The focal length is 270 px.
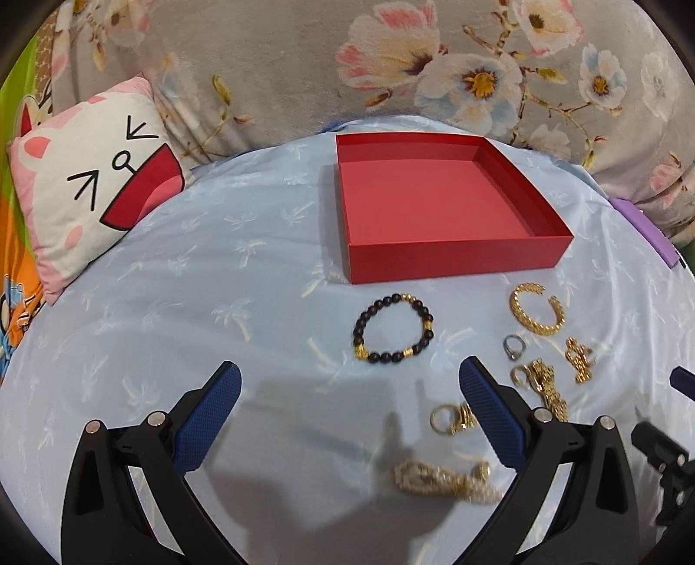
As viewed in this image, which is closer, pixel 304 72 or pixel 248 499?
pixel 248 499

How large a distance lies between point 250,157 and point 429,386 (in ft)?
1.55

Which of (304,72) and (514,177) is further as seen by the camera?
(304,72)

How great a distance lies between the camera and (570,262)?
0.25 meters

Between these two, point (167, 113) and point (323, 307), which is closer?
point (323, 307)

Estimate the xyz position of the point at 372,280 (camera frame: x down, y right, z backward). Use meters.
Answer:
(-0.001, 0.022, -0.234)

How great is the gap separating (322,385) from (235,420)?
6.5 centimetres

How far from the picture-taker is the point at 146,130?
316 millimetres

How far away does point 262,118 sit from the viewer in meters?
0.42

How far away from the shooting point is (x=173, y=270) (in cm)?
26.0

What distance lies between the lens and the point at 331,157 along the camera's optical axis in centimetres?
41.5

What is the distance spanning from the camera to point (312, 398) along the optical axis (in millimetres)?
163

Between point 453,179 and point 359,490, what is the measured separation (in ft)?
1.25

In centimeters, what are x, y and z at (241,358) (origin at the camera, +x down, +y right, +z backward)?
(5.8, -8.0, -18.4)

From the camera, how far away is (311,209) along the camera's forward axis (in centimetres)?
32.8

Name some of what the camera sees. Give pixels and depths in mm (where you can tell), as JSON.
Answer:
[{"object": "gold bangle", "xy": [538, 326]}, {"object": "open red box", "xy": [456, 260], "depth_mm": 219}, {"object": "floral cushion", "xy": [391, 65], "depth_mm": 338}, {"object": "black bead bracelet", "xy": [360, 330]}, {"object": "cat-face pillow", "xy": [87, 204]}, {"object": "gold watch", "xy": [547, 387], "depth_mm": 145}]

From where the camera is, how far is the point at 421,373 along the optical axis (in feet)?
0.57

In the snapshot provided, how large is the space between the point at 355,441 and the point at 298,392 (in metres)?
0.05
